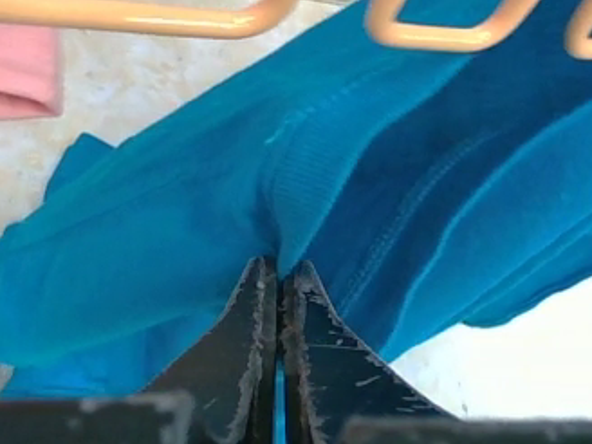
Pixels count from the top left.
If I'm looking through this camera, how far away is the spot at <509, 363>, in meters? 0.559 m
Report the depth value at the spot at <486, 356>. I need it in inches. 21.5 in
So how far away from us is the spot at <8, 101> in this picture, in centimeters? 37.7 cm
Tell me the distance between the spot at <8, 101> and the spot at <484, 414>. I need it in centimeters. 38.7 cm
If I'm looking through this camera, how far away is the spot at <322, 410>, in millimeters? 77 mm
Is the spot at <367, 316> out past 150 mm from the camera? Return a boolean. True
